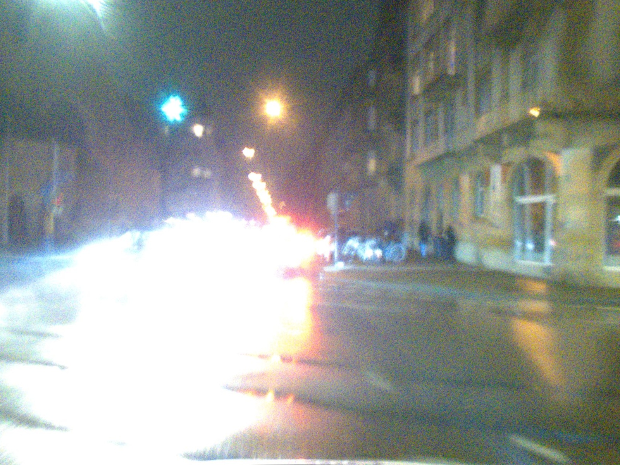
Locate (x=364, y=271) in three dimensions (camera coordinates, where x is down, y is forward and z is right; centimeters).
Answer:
(138, 2363, 207)

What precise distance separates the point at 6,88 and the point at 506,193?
40.2 metres

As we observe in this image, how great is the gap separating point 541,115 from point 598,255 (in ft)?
13.5

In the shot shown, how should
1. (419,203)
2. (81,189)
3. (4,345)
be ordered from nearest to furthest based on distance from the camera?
(4,345) → (419,203) → (81,189)

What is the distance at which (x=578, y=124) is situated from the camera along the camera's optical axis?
17.9 m

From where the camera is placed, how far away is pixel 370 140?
52.5m

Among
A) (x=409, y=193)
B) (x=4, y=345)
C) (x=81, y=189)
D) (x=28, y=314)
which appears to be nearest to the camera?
(x=4, y=345)

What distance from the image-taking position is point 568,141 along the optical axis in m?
18.0

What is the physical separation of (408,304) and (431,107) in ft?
75.1

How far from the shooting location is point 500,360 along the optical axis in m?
7.42

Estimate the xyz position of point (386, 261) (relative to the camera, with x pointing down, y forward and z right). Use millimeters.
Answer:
(1259, 28752, 3510)

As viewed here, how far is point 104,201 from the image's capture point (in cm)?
6094

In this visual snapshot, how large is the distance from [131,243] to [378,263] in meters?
16.7

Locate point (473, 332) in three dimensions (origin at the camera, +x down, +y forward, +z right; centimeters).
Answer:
(142, 937, 243)

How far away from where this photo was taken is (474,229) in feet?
87.5

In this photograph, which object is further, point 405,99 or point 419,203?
point 405,99

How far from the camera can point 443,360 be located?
7.26 metres

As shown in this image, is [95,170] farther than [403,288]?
Yes

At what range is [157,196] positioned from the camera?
70.4 m

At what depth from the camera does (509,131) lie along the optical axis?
810 inches

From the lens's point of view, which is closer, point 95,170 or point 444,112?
point 444,112

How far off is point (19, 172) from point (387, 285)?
32.7 metres

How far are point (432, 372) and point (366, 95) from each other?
1884 inches
